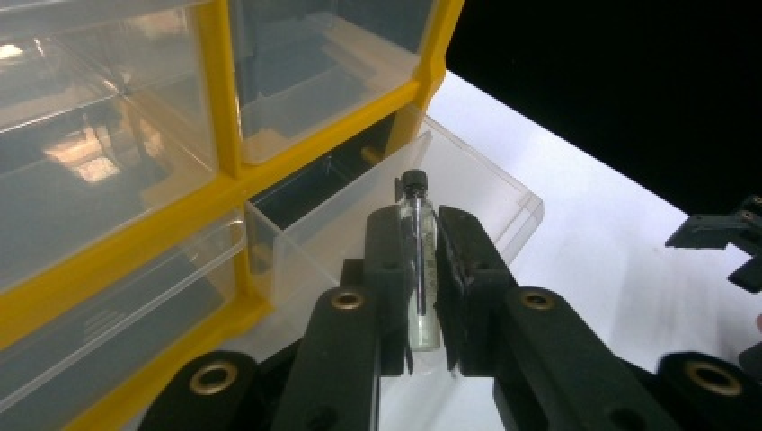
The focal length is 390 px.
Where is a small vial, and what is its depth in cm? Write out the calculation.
Position in the image: (416, 209)
Opposite edges: (414, 170), (428, 351)
Apparent size = sqrt((428 - 414)**2 + (351 - 170)**2) = 182 px
True size ~ 4.5 cm
Depth = focal length * true size / apparent size = 390 * 4.5 / 182 = 9.6 cm
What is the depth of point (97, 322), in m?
0.124
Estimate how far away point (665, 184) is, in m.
0.734
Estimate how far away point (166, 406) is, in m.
0.051
